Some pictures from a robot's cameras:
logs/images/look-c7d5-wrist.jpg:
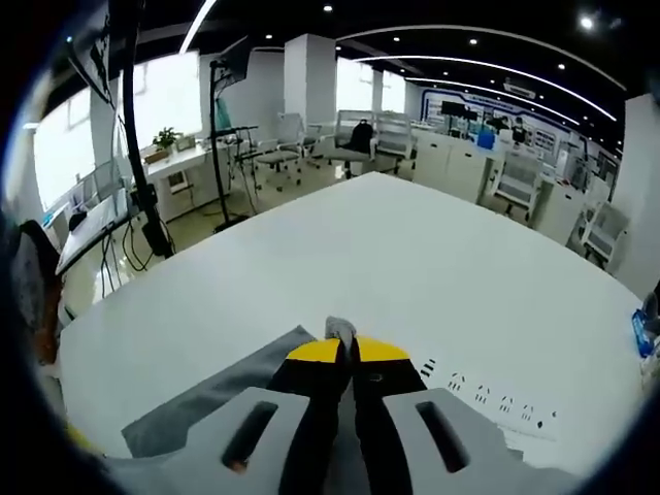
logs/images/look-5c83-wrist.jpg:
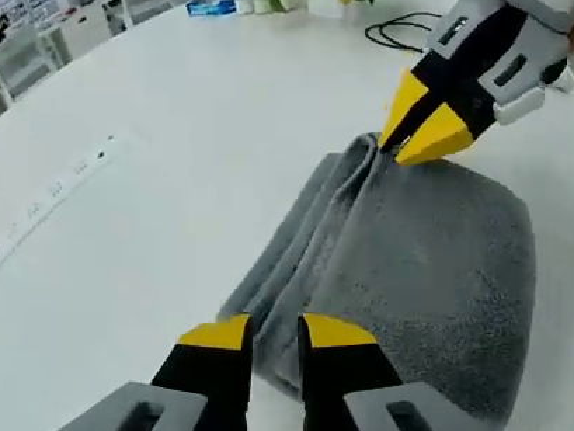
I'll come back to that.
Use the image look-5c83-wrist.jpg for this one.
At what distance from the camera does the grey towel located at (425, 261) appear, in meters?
0.14 m
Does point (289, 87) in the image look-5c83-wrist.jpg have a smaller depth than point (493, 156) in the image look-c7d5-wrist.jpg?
Yes
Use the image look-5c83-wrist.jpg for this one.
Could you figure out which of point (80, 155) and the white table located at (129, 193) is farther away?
Point (80, 155)
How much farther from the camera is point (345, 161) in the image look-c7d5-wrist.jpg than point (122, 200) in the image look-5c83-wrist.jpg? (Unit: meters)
2.02 m
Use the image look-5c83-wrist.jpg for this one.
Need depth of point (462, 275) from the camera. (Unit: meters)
0.13 m
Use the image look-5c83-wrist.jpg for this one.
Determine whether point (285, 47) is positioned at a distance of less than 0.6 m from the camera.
Yes
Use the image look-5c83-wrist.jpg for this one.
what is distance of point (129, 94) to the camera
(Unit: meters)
0.40 m
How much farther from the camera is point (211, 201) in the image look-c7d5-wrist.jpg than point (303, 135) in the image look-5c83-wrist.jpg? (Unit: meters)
2.17 m
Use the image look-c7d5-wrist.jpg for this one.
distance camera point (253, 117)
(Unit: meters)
3.68 m
